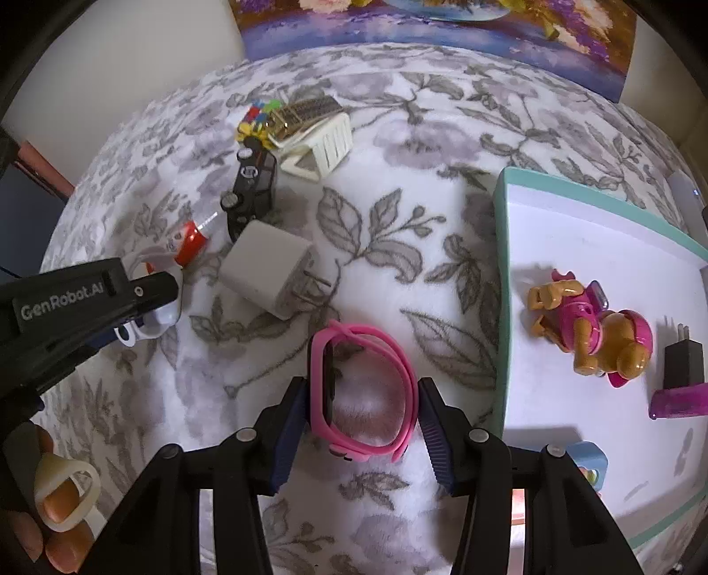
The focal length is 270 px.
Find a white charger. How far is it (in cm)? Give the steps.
Location: (269, 262)
Endpoints: (258, 305), (299, 236)
Size in pixels = √((299 − 258)² + (305 − 236)²) = 80 px
Actual size ≈ 4.0 cm
Depth = focal length × actual size ÷ size in pixels = 270 × 4.0 ÷ 80 = 13.5 cm
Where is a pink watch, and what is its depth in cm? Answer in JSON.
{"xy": [323, 342], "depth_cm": 12.1}
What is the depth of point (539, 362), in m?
0.117
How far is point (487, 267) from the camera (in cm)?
13.7
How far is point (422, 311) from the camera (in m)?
0.136
